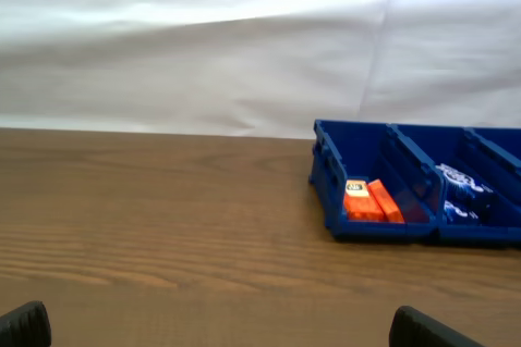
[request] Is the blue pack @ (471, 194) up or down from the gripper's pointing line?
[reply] down
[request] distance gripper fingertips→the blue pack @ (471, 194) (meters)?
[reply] approximately 0.40 m
